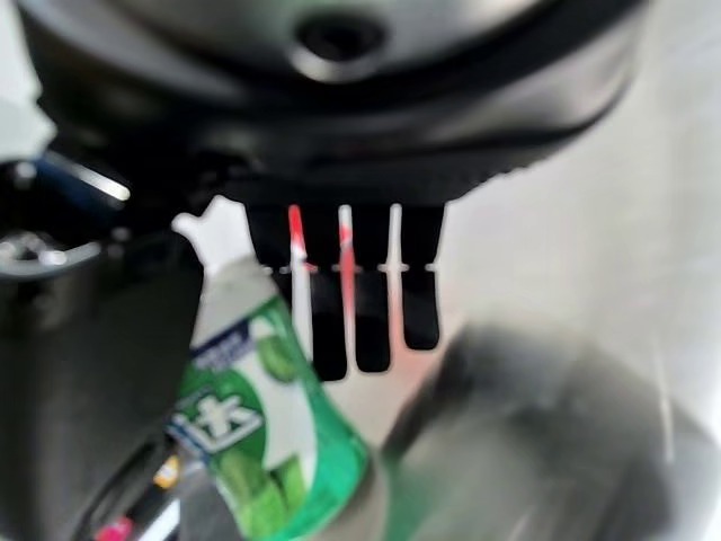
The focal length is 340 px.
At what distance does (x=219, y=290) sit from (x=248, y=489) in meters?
0.045

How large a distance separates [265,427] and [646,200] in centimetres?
14.0

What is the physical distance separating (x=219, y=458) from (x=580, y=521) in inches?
3.34

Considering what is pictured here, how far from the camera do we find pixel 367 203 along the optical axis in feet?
0.272

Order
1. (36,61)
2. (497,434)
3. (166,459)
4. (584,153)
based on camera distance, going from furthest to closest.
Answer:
(584,153) > (497,434) > (166,459) > (36,61)

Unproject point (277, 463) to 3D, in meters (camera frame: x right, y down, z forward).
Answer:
(-0.019, 0.042, 0.078)

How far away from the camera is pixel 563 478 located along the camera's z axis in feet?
0.287

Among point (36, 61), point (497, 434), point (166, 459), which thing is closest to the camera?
point (36, 61)

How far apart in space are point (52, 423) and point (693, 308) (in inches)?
6.07

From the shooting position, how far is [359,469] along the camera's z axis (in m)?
0.084

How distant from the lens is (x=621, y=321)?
109 millimetres

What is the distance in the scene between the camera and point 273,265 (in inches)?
3.97

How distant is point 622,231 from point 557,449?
7.8cm

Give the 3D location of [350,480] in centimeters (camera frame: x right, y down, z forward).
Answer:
(-0.2, 4.8, 8.2)

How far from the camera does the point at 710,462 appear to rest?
0.220 feet

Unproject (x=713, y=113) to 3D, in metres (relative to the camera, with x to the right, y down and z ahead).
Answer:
(0.124, -0.059, 0.116)

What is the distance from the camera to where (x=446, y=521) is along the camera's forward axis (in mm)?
116

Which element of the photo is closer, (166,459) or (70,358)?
(70,358)

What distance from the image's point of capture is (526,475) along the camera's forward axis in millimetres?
106

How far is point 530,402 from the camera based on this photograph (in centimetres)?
11.1

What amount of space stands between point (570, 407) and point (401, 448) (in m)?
0.066

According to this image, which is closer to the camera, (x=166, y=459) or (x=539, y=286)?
(x=166, y=459)

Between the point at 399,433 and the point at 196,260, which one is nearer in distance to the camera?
the point at 196,260
